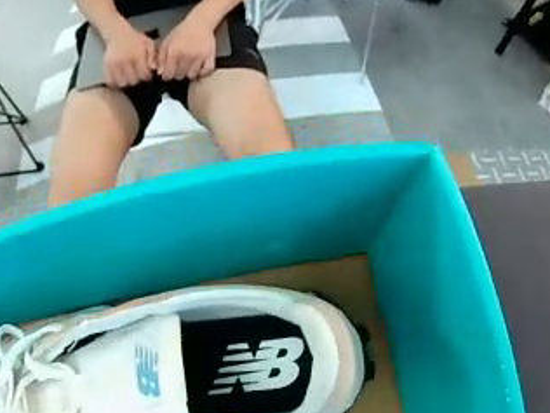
Pixel (486, 412) or the dark insole at pixel (253, 368), farther from camera? Reply in plain English. Of pixel (486, 412) and the dark insole at pixel (253, 368), the more distant from the viewpoint is the dark insole at pixel (253, 368).
Pixel (89, 255) or pixel (448, 277), farther from camera? Reply in plain English. Of pixel (89, 255) and pixel (448, 277), the more distant from the viewpoint is pixel (89, 255).
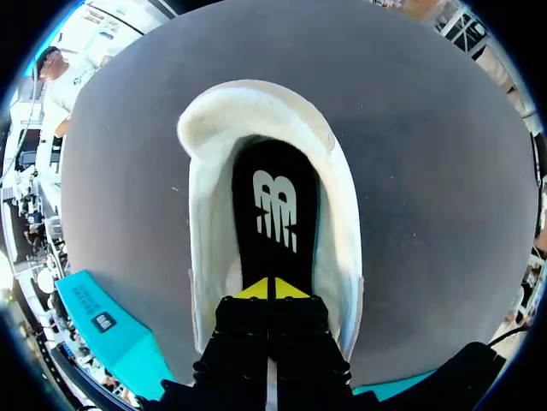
The black insole at pixel (274, 205) or pixel (408, 276), farther from camera? Reply in plain English. Of the black insole at pixel (274, 205) and pixel (408, 276), the more distant from the viewpoint is pixel (408, 276).
Pixel (347, 195) or pixel (400, 312), farther from camera? Reply in plain English. Of pixel (347, 195) and pixel (400, 312), the more distant from the viewpoint is pixel (400, 312).
